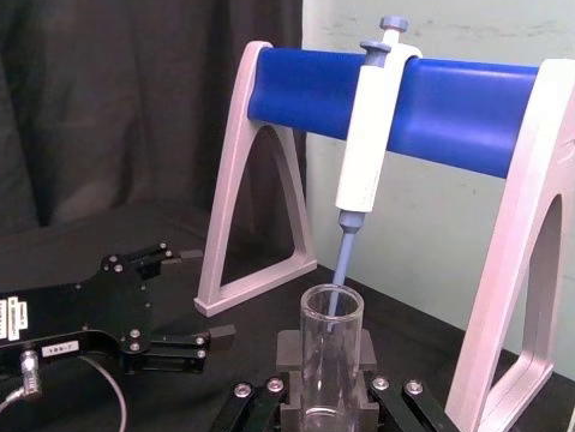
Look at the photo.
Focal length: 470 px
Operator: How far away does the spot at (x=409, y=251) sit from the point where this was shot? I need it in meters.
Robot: 0.866 meters
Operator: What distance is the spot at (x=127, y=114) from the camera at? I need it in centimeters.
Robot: 72.0 centimeters
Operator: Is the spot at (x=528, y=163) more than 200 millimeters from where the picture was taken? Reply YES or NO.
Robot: YES
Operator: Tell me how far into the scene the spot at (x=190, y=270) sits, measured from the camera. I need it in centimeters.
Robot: 58.5 centimeters
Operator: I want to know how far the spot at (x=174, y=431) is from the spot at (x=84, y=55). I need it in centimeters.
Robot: 52.2 centimeters
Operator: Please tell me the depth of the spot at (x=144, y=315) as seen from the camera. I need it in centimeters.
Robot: 32.0 centimeters
